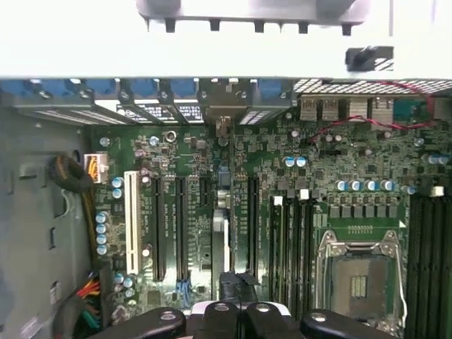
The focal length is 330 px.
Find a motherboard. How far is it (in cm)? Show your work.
Location: (292, 201)
Edge pixels: (96, 206), (413, 222)
Size in the image = sqrt((413 - 96)^2 + (222 - 206)^2) = 317 px
True size ≈ 27.7 cm
Depth = focal length * true size / size in the image = 330 * 27.7 / 317 = 28.8 cm
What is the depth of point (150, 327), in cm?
9.3
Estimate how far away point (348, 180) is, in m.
0.282
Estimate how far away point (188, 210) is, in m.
0.280
